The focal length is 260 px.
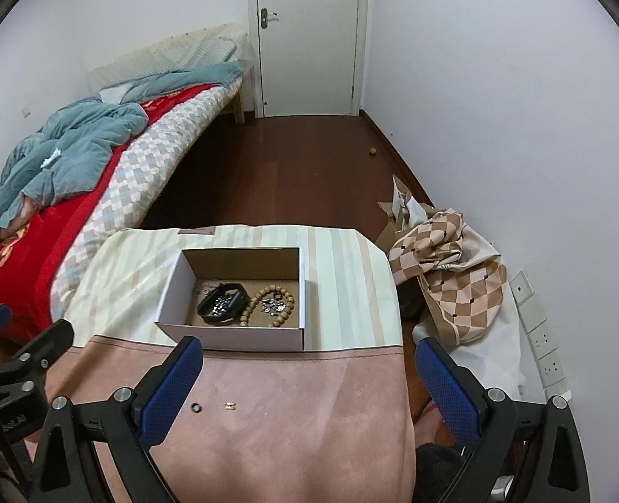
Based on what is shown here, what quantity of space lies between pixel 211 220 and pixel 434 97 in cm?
119.0

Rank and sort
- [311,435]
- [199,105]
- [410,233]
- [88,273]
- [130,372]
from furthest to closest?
[199,105], [410,233], [88,273], [130,372], [311,435]

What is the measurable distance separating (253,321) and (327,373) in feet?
0.40

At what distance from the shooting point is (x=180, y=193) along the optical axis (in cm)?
130.1

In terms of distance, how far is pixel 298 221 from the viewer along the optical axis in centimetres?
115.2

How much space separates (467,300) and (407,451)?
0.52 meters

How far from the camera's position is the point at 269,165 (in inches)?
58.50

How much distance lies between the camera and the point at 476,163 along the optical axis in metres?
0.76

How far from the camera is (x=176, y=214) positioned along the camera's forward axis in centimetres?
118.5

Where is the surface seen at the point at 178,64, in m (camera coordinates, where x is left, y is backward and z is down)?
(1.036, -1.488, -1.510)

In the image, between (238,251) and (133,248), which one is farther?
(133,248)

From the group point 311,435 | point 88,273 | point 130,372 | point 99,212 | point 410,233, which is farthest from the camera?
point 410,233

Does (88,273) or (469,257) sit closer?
(88,273)

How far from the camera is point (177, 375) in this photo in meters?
0.08

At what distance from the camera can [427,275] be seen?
75.0 centimetres

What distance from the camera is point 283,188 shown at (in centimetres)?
132.3

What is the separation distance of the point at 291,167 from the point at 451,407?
1509mm

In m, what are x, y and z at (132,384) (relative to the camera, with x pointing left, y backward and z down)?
(0.248, -0.265, 0.181)

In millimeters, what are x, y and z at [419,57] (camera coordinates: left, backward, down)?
(-551, -960, -987)

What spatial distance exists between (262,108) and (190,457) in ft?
7.80

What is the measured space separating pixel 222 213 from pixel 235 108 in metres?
1.24

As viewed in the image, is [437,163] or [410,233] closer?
[410,233]

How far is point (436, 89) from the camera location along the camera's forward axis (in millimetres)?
917
